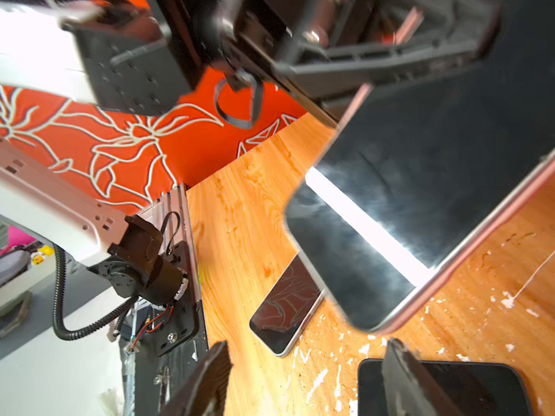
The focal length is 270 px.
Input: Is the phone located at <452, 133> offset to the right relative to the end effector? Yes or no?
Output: Yes.
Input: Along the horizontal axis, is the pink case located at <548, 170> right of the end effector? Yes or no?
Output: Yes.
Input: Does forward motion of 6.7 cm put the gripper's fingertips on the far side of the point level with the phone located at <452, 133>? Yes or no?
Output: Yes.
